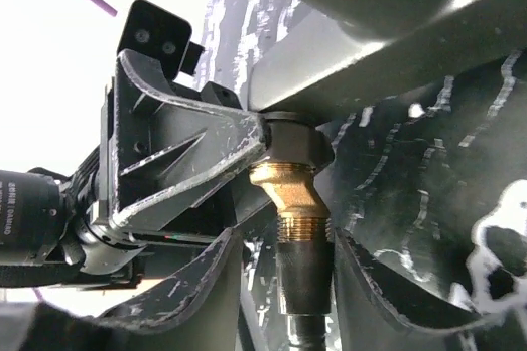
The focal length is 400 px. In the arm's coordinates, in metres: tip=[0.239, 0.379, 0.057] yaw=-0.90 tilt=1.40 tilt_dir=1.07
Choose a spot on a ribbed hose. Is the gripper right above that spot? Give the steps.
Ribbed hose: at (306, 330)
Where the gripper would land: (380, 240)
Gap right in the picture ≈ 0.012 m (measured in the arm's xy plane; from this camera angle, the point appears left of the landing spot)
Gap up in the picture ≈ -0.033 m
Picture right, in the arm's axes = (cos(yaw), sin(yaw)) = (cos(-0.90), sin(-0.90)) = (0.622, -0.783)
Picture up, in the arm's axes = (-sin(yaw), cos(yaw)) = (0.783, 0.622)
Move = gap right * picture right + gap up * picture up = 0.012 * (0.622, -0.783) + (-0.033) * (0.783, 0.622) = (-0.018, -0.030) m
Goal = tip + move = (0.239, 0.379) + (-0.018, -0.030) = (0.221, 0.349) m
Length of the move = sqrt((-0.018)^2 + (-0.030)^2) = 0.035 m
Lined up (within 0.02 m)? 0.035 >= 0.02, so no
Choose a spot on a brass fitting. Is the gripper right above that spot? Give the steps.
Brass fitting: at (288, 182)
Where the gripper would land: (380, 240)
Gap right in the picture ≈ 0.011 m (measured in the arm's xy plane; from this camera angle, the point appears left of the landing spot)
Gap up in the picture ≈ 0.018 m
Picture right, in the arm's axes = (cos(yaw), sin(yaw)) = (cos(-0.90), sin(-0.90)) = (0.622, -0.783)
Picture up, in the arm's axes = (-sin(yaw), cos(yaw)) = (0.783, 0.622)
Move = gap right * picture right + gap up * picture up = 0.011 * (0.622, -0.783) + 0.018 * (0.783, 0.622) = (0.021, 0.003) m
Goal = tip + move = (0.239, 0.379) + (0.021, 0.003) = (0.260, 0.382) m
Length of the move = sqrt(0.021^2 + 0.003^2) = 0.021 m
Lined up (within 0.02 m)? 0.021 >= 0.02, so no
